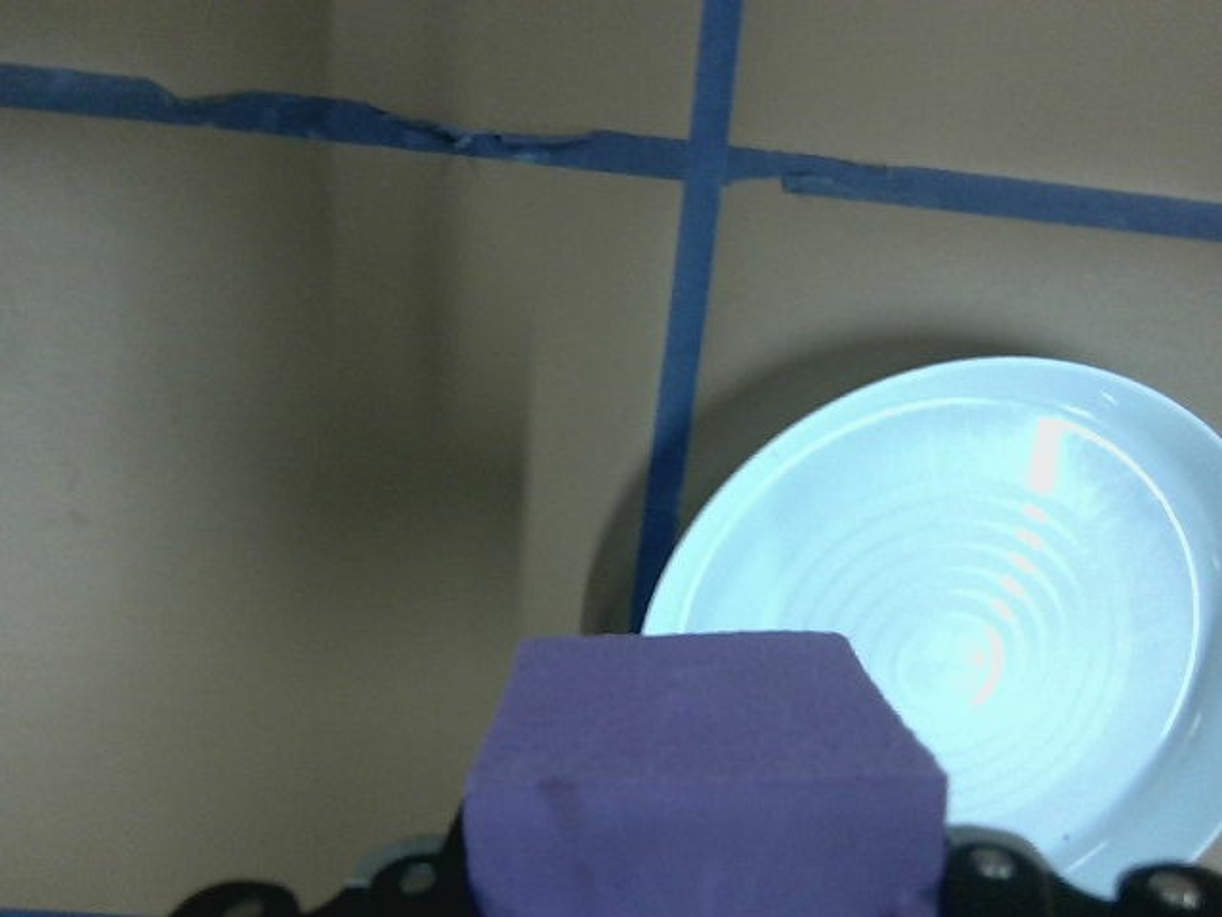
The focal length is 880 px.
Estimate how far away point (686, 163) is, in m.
0.228
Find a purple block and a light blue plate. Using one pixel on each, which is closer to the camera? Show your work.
Purple block: at (703, 759), depth ≈ 11.4 cm
Light blue plate: at (976, 631), depth ≈ 25.9 cm
Compare the depths: 11.4 < 25.9
Closer to the camera: purple block
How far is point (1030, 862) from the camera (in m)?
0.109
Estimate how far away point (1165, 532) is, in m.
0.254
